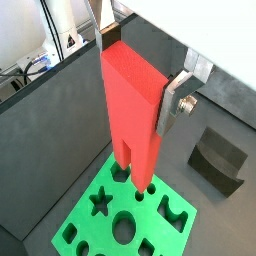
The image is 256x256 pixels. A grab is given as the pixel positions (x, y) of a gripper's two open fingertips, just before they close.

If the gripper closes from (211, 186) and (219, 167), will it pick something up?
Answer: Yes

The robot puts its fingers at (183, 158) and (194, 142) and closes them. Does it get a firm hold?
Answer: No

